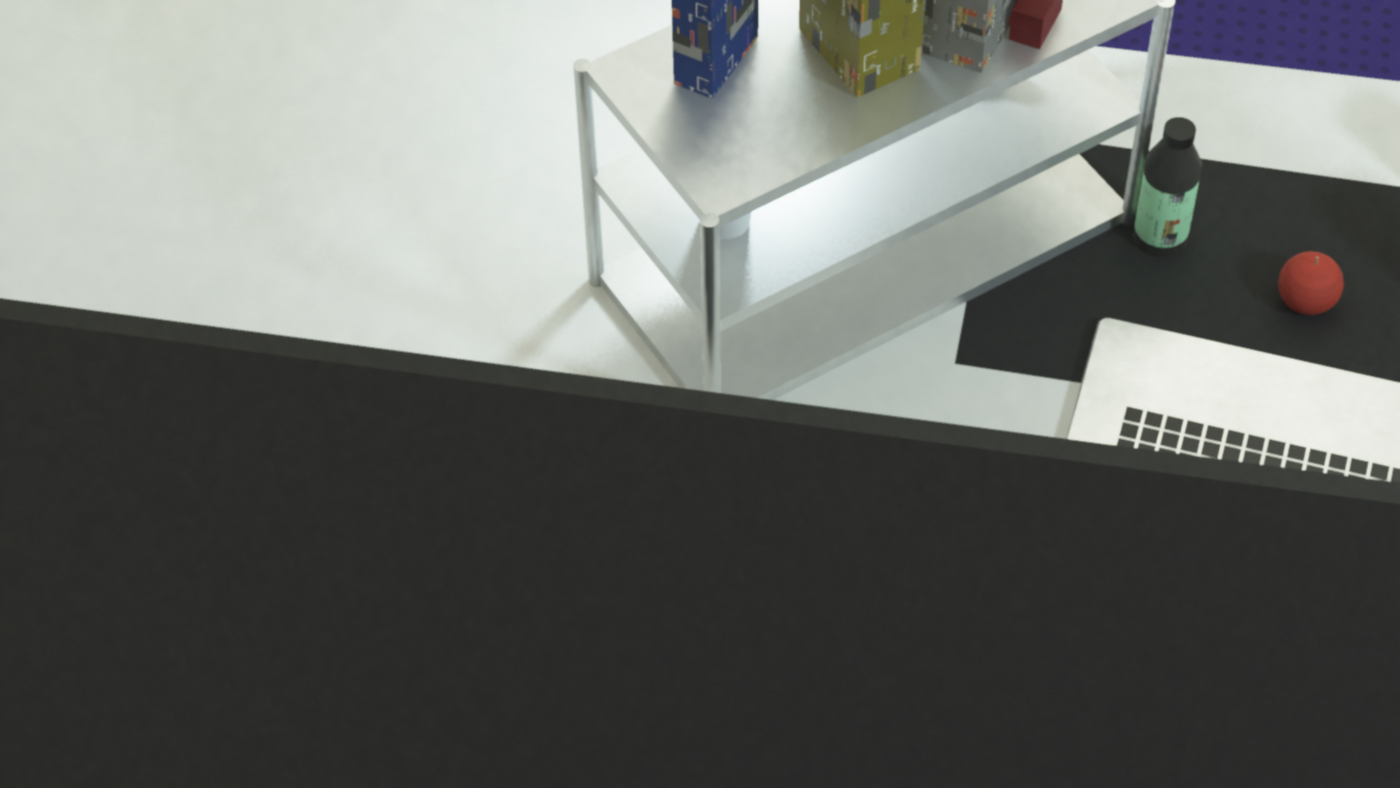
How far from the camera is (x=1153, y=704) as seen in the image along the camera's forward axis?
2384mm

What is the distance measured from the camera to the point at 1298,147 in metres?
2.79

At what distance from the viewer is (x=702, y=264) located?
2.38 metres

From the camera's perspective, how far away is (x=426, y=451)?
2.27m

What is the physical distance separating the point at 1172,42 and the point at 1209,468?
6.875ft

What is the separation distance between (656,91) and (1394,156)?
81.1 cm

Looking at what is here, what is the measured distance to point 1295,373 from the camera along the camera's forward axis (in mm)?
2602

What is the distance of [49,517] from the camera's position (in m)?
2.46

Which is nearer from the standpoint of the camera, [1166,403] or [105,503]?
[105,503]

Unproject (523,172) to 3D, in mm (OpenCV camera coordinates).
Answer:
(-177, -222, 2782)

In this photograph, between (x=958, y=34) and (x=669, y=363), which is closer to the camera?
(x=958, y=34)

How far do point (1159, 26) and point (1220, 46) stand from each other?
5.395 feet

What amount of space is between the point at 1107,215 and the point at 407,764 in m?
0.87

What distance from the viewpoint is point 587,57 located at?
2.88m

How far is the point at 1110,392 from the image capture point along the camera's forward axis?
2591 millimetres

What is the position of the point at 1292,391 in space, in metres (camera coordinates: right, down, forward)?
(0.553, -0.002, 2.589)
